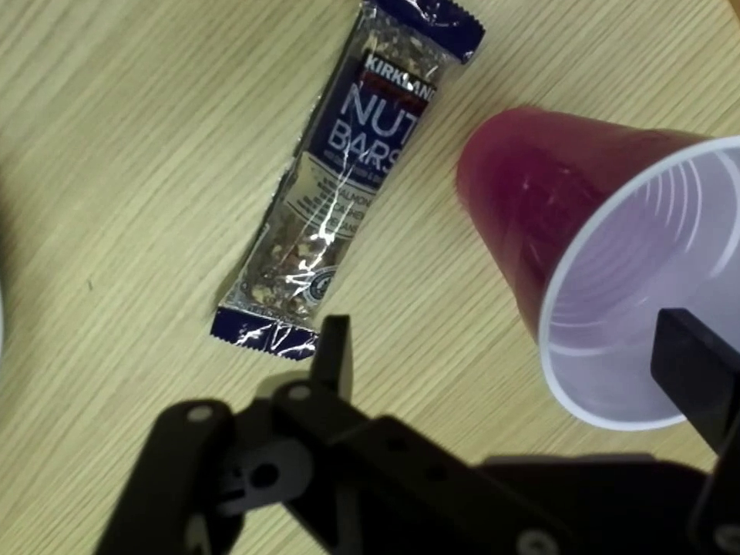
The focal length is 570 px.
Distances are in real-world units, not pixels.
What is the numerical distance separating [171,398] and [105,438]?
0.04 meters

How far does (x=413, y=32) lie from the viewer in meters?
0.21

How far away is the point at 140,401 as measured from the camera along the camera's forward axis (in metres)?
0.27

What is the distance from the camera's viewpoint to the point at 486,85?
237 millimetres

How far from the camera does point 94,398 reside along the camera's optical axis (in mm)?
268

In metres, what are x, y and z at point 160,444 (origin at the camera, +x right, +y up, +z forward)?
(-0.037, -0.029, 0.102)

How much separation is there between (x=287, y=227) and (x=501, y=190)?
91mm

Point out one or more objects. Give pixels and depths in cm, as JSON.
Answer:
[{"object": "blue-wrapped nut bar", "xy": [361, 147], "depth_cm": 21.8}]

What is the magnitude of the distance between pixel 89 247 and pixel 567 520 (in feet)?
0.70

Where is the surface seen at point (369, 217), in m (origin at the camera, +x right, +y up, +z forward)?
(0.000, 0.027, 0.253)

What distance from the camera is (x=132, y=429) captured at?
279 millimetres

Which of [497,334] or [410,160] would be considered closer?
[410,160]

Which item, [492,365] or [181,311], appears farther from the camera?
[492,365]

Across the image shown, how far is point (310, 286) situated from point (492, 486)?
17.2 centimetres

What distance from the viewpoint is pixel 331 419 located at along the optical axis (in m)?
0.11

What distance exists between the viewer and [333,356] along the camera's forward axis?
0.437ft

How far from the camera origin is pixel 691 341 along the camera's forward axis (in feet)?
0.45

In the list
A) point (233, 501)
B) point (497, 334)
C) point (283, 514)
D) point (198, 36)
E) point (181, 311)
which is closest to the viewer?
point (233, 501)
